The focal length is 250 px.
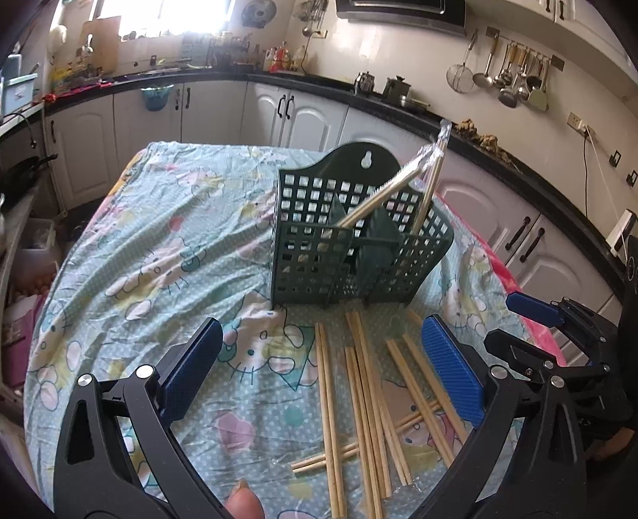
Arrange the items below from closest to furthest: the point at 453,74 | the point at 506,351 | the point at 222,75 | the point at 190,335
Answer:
the point at 506,351 < the point at 190,335 < the point at 453,74 < the point at 222,75

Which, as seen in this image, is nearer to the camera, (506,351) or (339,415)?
(506,351)

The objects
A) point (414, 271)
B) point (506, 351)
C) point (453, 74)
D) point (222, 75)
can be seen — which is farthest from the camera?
point (222, 75)

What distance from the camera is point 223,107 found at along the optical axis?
1230 mm

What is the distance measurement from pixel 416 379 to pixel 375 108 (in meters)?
0.84

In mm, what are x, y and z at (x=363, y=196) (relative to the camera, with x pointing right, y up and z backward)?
(49, 64, -263)

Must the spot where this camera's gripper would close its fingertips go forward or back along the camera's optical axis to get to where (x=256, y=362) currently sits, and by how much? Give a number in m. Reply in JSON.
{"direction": "forward", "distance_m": 0.070}

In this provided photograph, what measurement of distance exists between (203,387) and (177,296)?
0.10 metres

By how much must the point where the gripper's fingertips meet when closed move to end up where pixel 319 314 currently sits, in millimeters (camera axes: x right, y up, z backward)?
(2, -29, -127)

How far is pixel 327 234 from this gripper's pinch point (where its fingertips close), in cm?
8.8

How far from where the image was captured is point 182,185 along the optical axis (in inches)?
15.14

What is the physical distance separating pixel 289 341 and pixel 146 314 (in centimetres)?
15.1

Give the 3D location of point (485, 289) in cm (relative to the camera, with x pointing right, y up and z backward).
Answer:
(29.7, -6.2, -36.1)

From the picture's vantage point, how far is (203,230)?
1.021 ft

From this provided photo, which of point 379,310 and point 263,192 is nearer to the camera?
point 379,310

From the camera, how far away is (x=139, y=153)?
0.45m

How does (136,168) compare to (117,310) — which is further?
(136,168)

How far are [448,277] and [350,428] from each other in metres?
0.28

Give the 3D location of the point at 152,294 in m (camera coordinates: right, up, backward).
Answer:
(-0.180, -0.043, -0.219)

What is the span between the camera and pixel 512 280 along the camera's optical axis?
1.348 feet

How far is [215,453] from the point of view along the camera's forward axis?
130mm

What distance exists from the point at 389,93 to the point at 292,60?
0.92 meters

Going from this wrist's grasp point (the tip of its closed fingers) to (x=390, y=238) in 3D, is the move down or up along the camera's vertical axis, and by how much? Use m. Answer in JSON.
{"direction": "up", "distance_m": 0.050}

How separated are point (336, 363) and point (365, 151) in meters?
0.21

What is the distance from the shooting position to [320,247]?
21.0 centimetres

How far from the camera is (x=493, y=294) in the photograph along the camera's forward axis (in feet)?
1.16

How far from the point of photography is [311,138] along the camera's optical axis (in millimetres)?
1048
